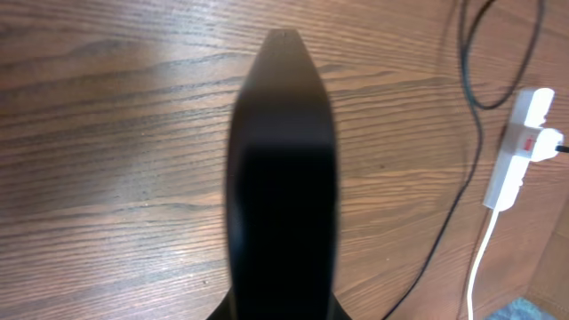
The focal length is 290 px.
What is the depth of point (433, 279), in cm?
50.9
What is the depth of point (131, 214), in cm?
23.1
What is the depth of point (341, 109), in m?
0.295
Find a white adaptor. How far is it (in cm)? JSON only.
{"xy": [530, 141], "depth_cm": 42.3}
